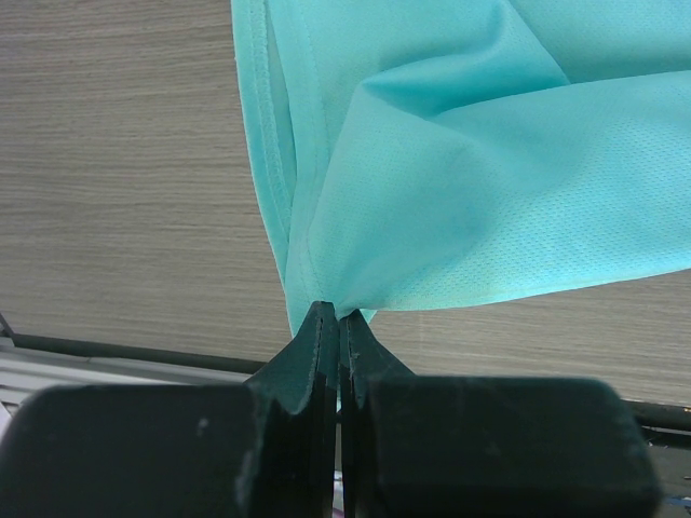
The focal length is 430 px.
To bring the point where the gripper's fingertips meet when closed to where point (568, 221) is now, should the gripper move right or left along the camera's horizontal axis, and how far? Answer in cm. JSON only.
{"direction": "right", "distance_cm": 7.9}

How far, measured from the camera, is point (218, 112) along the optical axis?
0.225 meters

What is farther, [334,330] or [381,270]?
[381,270]

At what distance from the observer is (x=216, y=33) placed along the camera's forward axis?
203 mm

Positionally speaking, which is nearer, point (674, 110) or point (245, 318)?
point (674, 110)

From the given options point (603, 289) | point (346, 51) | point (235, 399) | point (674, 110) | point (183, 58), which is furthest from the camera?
point (603, 289)

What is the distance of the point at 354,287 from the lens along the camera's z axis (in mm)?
158

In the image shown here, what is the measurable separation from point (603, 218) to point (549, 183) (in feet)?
0.072

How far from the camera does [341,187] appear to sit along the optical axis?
17.0 cm

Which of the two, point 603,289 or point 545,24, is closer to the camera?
point 545,24

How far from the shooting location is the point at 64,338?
366 mm

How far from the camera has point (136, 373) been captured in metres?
0.379

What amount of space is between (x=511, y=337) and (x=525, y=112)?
0.152 metres

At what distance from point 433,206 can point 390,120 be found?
0.137ft

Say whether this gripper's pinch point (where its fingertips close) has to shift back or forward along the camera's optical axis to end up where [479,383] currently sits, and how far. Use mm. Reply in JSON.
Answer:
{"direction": "back", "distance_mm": 115}

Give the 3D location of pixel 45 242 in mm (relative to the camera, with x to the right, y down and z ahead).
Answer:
(-219, -14, 306)

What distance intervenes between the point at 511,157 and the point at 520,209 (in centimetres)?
2.4

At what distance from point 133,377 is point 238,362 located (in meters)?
0.114

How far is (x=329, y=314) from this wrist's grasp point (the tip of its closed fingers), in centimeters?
2.5

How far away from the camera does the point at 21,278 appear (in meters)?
0.334

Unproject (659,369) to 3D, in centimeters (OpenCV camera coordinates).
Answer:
(19.3, 6.7, 25.9)

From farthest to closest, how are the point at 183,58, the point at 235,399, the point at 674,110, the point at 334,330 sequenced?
the point at 183,58
the point at 674,110
the point at 334,330
the point at 235,399

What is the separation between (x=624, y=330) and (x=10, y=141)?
0.394m

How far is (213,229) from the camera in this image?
26.9 cm

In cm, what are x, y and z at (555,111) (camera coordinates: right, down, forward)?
(8.0, -5.7, 16.0)

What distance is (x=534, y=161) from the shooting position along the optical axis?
0.501 ft

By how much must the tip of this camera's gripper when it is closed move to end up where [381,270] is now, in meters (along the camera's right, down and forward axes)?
(0.016, -0.015, 0.005)
